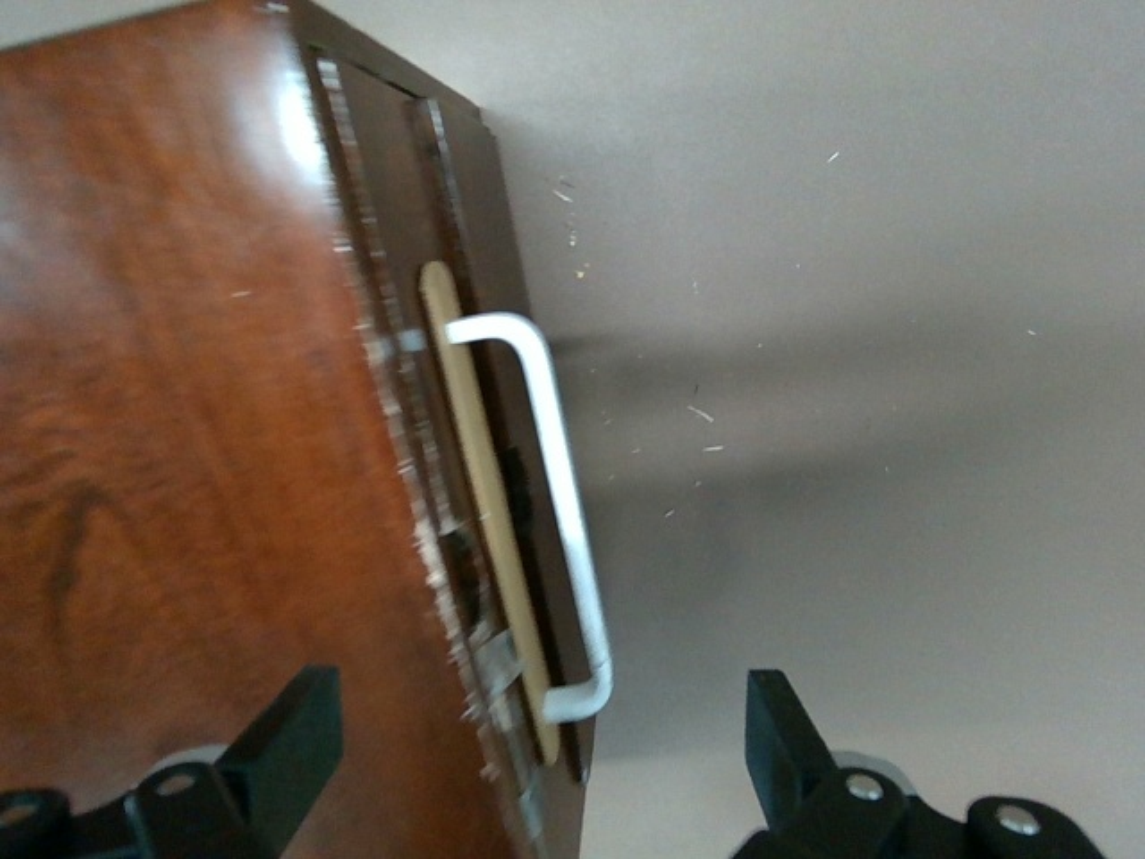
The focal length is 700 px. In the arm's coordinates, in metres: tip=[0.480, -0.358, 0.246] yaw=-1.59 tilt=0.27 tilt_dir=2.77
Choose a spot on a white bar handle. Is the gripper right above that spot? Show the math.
White bar handle: at (571, 512)
Where the gripper would land: (572, 524)
Gap right in the image: about -0.001 m
Gap up in the image: about 0.005 m
Image right, in the arm's axes = (cos(yaw), sin(yaw)) = (cos(-1.59), sin(-1.59)) = (-0.019, -1.000)
Image up, in the arm's axes = (-sin(yaw), cos(yaw)) = (1.000, -0.019)
Move = gap right * image right + gap up * image up = -0.001 * (-0.019, -1.000) + 0.005 * (1.000, -0.019) = (0.005, 0.001) m
Goal = tip + move = (0.480, -0.358) + (0.005, 0.001) = (0.485, -0.357) m
Distance to move = sqrt(0.005^2 + 0.001^2) = 0.005 m
Lined up (within 0.02 m)? 0.005 < 0.02, so yes
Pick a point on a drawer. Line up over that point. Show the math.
Drawer: at (469, 537)
Where the gripper would land: (572, 524)
Gap right in the image: about -0.032 m
Gap up in the image: about 0.006 m
Image right, in the arm's axes = (cos(yaw), sin(yaw)) = (cos(-1.59), sin(-1.59)) = (-0.019, -1.000)
Image up, in the arm's axes = (-sin(yaw), cos(yaw)) = (1.000, -0.019)
Move = gap right * image right + gap up * image up = -0.032 * (-0.019, -1.000) + 0.006 * (1.000, -0.019) = (0.007, 0.032) m
Goal = tip + move = (0.480, -0.358) + (0.007, 0.032) = (0.487, -0.326) m
Distance to move = sqrt(0.007^2 + 0.032^2) = 0.033 m
Lined up before moving (within 0.02 m)? 0.033 >= 0.02, so no
